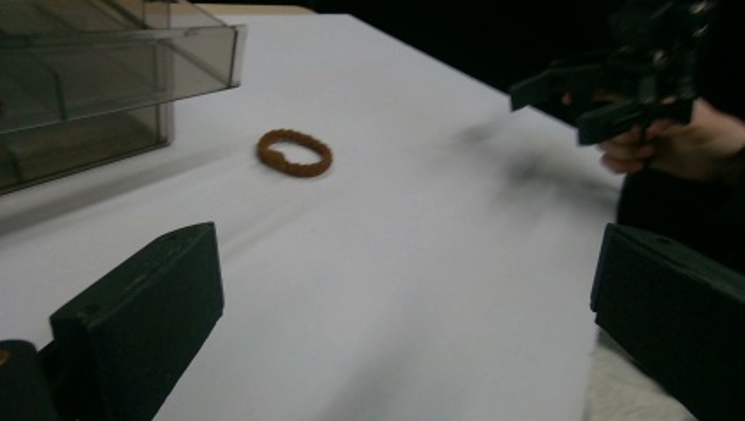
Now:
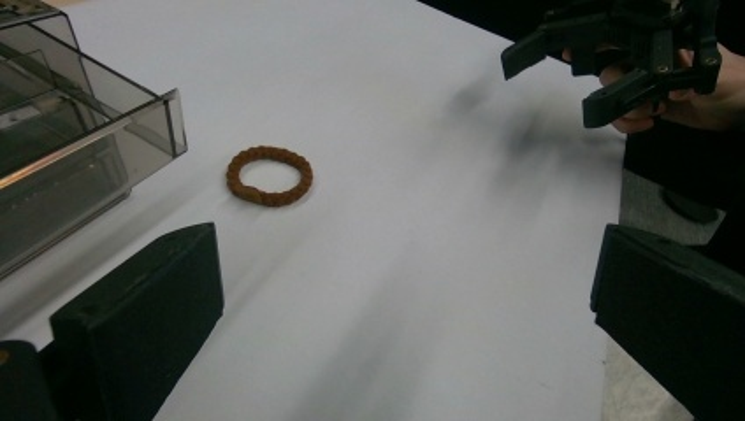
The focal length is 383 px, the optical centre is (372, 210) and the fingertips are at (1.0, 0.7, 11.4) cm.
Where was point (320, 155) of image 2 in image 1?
[341, 148]
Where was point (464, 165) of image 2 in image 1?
[467, 180]
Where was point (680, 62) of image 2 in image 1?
[663, 102]
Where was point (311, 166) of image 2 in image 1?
[331, 152]
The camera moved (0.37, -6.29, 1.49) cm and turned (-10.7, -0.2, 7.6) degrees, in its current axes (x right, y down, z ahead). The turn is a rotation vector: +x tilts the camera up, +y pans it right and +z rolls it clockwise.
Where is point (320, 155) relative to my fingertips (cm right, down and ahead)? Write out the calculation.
Same point in image 1: (341, 148)
Lens distortion: small
Corrected for the turn = (341, 148) rotated by (10.7, 0.2, -7.6) degrees = (328, 77)
Disparity in y = 77 - 155 = -78 px
Pixels from centre = 77 - 210 = -133 px
Depth = (focal length × move down - pixels from centre × move ahead) / disparity = (383 × (-6.29) - (-133) × 1.49) / (-78) = (-2409.07 - (-198.17)) / (-78) = -2210.9 / (-78) = 28.3 cm
Right of the camera = (x - centre x) × depth / focal length = (320 - 372) × 28.3 / 383 = -3.8 cm
Down from the camera = (y - centre y) × depth / focal length = (155 - 210) × 28.3 / 383 = -4.1 cm
From the fingertips = (right, down, depth) - fingertips = (-3.8, -4.1, 28.3) - (1.0, 0.7, 11.4) = (-4.8, -4.8, 16.9) cm
Between the fingers? no
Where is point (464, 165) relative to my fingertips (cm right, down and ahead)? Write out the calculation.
Same point in image 1: (467, 180)
Lens distortion: small
Corrected for the turn = (467, 180) rotated by (10.7, 0.2, -7.6) degrees = (462, 93)
Disparity in y = 93 - 165 = -72 px
Pixels from centre = 93 - 210 = -117 px
Depth = (focal length × move down - pixels from centre × move ahead) / disparity = (383 × (-6.29) - (-117) × 1.49) / (-72) = (-2409.07 - (-174.33)) / (-72) = -2234.74 / (-72) = 31.0 cm
Right of the camera = (x - centre x) × depth / focal length = (464 - 372) × 31.0 / 383 = 7.4 cm
Down from the camera = (y - centre y) × depth / focal length = (165 - 210) × 31.0 / 383 = -3.6 cm
From the fingertips = (right, down, depth) - fingertips = (7.4, -3.6, 31.0) - (1.0, 0.7, 11.4) = (6.4, -4.3, 19.6) cm
Between the fingers? no
